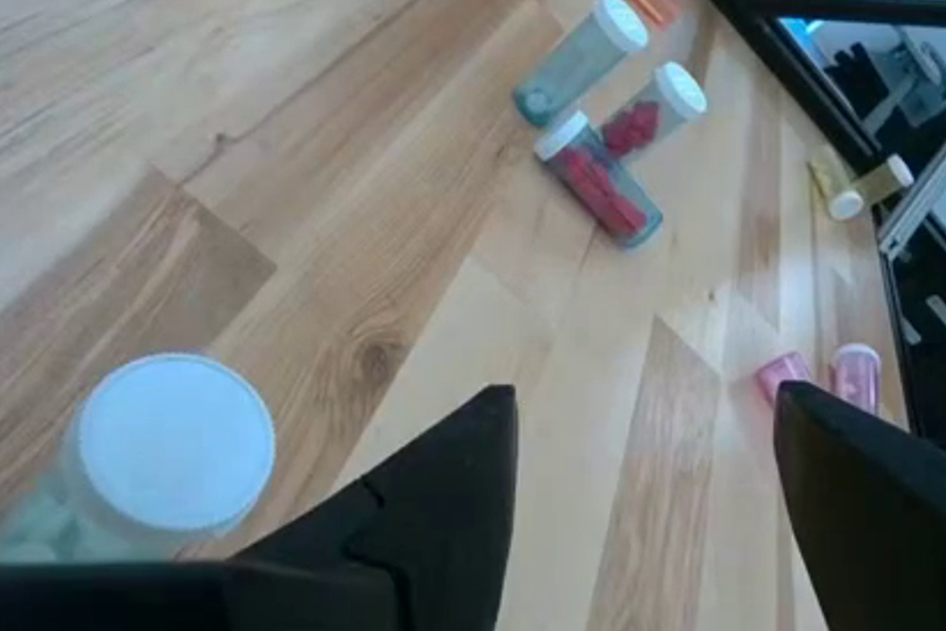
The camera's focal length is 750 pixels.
Question: Turning the photo 90 degrees so its left edge becomes the bottom, would the small pink bottle at x=855, y=360 be above or below the gripper?
Answer: above

Question: Which way should I push the small pink bottle at x=855, y=360 to get it closer to the white cap at x=613, y=14: right or left, from the camera's view?
Answer: left

